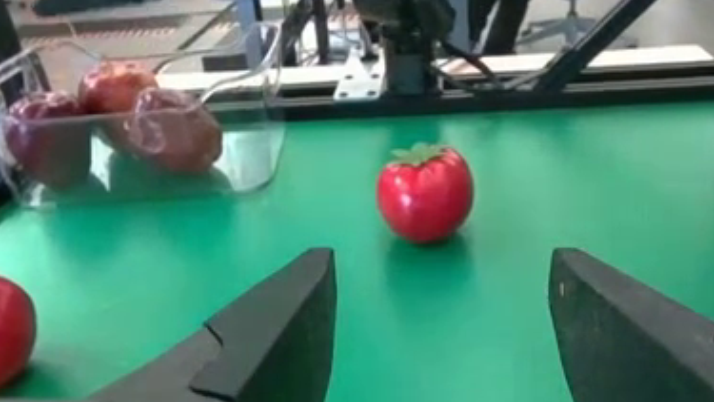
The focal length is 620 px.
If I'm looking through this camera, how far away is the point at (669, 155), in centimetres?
51.6 cm, roughly.
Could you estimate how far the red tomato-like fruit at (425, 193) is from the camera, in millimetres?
Estimated at 412 mm.
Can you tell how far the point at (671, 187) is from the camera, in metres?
About 0.471 m from the camera.
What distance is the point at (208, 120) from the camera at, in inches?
Depth: 20.4 in.
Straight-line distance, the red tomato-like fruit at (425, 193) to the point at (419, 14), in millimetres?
Around 254 mm.
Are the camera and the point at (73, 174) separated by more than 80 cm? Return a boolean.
False
